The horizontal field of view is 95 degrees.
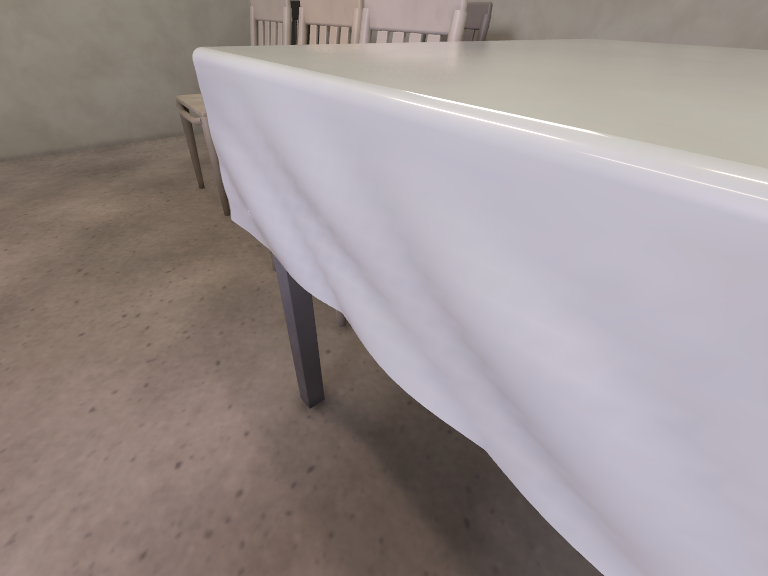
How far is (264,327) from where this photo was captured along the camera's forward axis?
3.505 ft

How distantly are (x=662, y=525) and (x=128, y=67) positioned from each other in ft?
10.345

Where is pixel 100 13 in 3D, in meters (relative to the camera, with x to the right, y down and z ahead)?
(-1.671, -1.618, 2.079)

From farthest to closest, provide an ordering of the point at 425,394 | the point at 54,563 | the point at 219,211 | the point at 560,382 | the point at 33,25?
the point at 33,25 → the point at 219,211 → the point at 54,563 → the point at 425,394 → the point at 560,382

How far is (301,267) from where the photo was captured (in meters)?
0.426

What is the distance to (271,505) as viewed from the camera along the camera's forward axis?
2.246ft

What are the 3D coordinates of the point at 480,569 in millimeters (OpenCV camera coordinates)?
(168, 490, 614)

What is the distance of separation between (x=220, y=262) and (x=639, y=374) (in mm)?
1388

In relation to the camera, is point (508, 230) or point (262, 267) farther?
point (262, 267)

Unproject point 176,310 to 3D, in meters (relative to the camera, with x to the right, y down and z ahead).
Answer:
(-0.657, 0.071, 1.117)

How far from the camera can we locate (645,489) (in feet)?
0.605

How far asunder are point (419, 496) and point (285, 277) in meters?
0.506

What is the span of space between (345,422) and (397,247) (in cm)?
66.2

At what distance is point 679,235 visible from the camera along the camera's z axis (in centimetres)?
13.9

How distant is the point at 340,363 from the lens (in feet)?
3.172

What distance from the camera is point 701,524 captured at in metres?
0.173

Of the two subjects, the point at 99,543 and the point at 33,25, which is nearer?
the point at 99,543

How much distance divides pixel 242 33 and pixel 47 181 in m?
1.660

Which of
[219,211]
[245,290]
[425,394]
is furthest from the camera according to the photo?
[219,211]

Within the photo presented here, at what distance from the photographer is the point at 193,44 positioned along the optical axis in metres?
2.433

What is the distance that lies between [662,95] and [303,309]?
1.902 feet

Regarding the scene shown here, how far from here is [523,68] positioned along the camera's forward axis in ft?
1.165

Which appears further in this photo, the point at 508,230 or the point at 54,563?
the point at 54,563
